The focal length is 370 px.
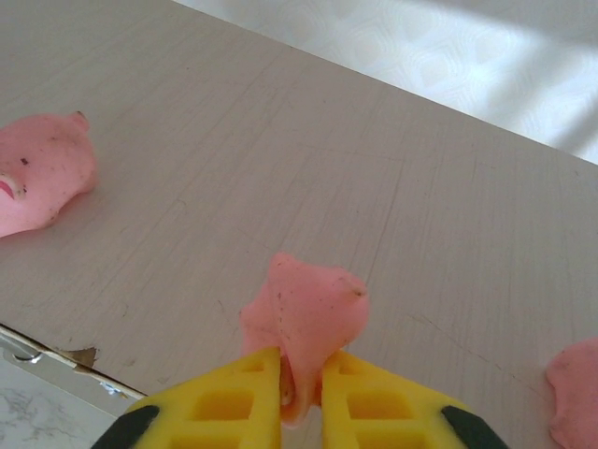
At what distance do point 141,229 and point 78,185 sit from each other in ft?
0.084

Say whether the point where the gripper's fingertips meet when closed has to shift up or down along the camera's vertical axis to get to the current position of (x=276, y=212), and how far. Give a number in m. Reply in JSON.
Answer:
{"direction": "up", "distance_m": 0.042}

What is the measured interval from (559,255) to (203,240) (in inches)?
5.99

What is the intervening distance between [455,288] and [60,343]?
0.135m

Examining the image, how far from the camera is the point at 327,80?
0.682 ft

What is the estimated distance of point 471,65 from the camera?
321 millimetres

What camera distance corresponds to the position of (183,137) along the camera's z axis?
0.162 metres

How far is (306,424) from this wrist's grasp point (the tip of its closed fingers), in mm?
25

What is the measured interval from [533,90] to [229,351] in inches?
13.75

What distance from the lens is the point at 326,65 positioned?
0.218m

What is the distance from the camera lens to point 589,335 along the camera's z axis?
5.49 inches

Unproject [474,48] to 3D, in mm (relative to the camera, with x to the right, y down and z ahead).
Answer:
(149, -152, 310)

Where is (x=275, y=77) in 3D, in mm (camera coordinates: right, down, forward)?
(-13, -82, 200)

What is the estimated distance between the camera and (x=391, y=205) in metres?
0.161

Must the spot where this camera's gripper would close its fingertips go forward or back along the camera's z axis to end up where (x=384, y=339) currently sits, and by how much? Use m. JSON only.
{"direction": "forward", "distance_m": 0.032}

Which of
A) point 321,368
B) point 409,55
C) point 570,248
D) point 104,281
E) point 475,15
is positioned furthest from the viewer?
point 409,55

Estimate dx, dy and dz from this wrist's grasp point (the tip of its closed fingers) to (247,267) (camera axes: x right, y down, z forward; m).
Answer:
(-0.019, -0.022, 0.038)

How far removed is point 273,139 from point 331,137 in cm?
2.9

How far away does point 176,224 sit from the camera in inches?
5.37

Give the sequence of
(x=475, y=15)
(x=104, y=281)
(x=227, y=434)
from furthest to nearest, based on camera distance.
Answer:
(x=475, y=15)
(x=104, y=281)
(x=227, y=434)

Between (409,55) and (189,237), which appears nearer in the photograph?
(189,237)

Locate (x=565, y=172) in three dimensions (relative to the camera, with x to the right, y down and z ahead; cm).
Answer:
(14.4, -3.0, 19.7)

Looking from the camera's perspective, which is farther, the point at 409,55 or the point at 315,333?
the point at 409,55

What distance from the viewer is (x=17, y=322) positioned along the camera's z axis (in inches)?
4.24

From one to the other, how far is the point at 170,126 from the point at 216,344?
101mm

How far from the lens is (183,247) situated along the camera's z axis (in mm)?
132

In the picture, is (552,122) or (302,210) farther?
(552,122)
